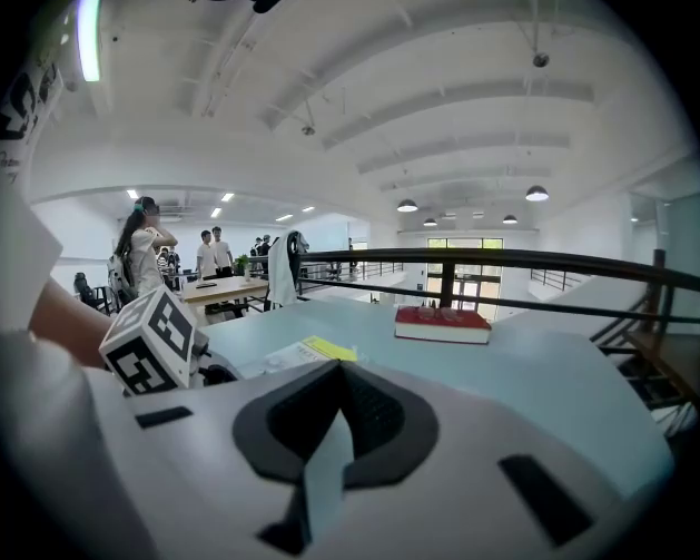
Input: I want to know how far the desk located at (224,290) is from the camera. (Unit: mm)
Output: 1175
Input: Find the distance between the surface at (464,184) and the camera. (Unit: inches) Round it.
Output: 165
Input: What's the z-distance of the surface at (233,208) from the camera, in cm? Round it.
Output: 468
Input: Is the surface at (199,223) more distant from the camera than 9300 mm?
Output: No
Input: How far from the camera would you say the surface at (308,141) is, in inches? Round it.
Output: 118
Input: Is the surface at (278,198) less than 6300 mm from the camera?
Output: Yes
